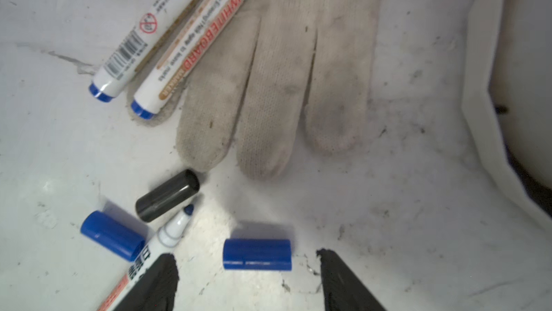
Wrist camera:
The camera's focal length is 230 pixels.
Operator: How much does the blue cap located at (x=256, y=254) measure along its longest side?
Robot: 0.034 metres.
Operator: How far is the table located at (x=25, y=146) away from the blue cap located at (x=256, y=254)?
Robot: 0.163 metres.
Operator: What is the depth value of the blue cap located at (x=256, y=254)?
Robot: 0.113 metres.
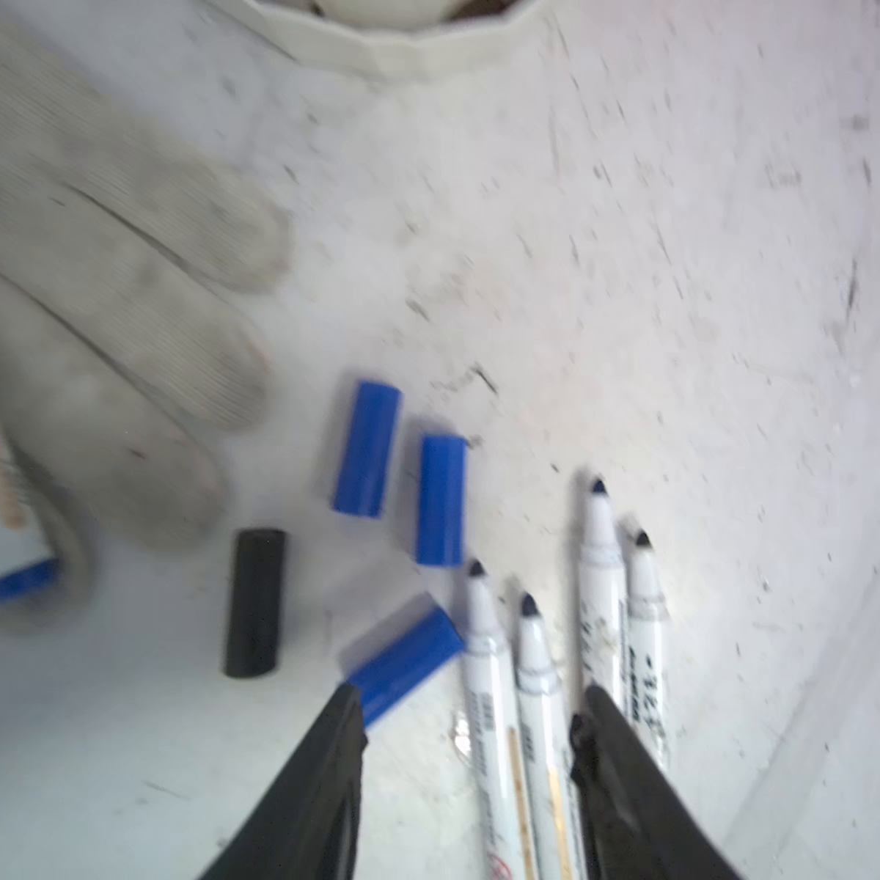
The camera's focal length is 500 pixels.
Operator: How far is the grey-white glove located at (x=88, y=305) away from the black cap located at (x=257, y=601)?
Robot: 0.083 metres.
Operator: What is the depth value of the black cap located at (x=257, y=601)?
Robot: 0.128 metres.
